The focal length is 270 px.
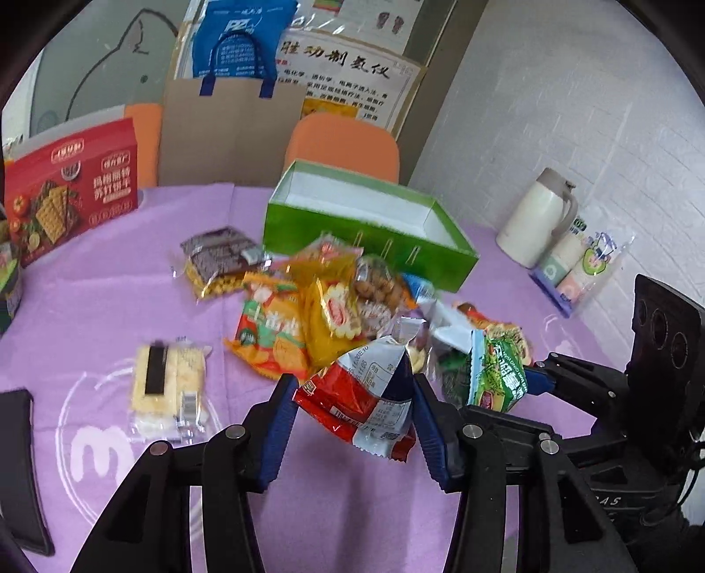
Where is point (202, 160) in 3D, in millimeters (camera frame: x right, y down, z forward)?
(-440, -435, 616)

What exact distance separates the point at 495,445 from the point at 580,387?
0.127m

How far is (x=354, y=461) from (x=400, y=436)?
8.3 cm

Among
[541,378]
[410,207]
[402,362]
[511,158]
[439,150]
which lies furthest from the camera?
[439,150]

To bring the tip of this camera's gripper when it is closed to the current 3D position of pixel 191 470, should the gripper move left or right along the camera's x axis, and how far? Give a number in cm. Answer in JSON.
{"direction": "left", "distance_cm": 4.8}

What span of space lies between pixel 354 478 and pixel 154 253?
312 mm

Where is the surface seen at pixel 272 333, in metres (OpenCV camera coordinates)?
(-0.067, 0.020, 0.219)

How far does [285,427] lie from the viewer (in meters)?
0.093

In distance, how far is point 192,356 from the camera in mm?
181

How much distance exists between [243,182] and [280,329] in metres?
0.704

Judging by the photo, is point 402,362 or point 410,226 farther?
point 410,226

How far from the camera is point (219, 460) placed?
6.1 cm

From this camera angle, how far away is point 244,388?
189 mm

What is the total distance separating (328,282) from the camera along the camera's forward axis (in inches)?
8.00

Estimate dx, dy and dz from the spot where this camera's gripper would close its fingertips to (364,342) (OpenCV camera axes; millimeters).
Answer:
(8, -10, 73)

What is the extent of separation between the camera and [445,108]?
0.873 metres

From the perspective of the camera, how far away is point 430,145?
0.998 metres

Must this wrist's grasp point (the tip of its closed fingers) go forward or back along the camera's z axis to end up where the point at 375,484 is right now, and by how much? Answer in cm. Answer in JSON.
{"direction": "forward", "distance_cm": 3.6}

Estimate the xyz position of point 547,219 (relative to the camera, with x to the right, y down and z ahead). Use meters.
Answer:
(0.460, -0.213, 0.498)

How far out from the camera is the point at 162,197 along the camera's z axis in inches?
13.40

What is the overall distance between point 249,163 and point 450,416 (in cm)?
84.3

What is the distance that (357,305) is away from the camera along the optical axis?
0.211 meters

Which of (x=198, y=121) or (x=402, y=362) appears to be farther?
(x=198, y=121)

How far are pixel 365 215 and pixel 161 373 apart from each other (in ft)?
1.380

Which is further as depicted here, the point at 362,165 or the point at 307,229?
the point at 362,165

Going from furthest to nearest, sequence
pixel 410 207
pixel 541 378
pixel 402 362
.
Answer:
1. pixel 410 207
2. pixel 541 378
3. pixel 402 362

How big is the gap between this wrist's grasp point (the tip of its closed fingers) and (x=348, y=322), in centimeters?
7.2
